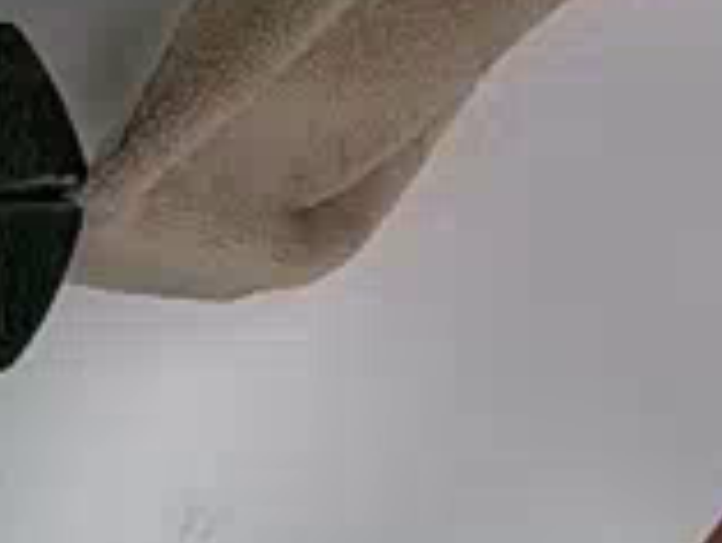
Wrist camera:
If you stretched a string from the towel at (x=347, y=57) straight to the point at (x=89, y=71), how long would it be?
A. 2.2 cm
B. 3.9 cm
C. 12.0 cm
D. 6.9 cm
D.
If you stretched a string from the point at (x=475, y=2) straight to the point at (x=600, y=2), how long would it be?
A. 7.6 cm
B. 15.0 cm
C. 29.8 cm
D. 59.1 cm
A.
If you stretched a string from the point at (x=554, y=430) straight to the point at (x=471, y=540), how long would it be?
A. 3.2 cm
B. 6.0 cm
B.
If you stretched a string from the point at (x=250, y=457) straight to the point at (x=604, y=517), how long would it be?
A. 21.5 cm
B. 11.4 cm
A.
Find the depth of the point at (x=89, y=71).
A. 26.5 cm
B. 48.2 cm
A.
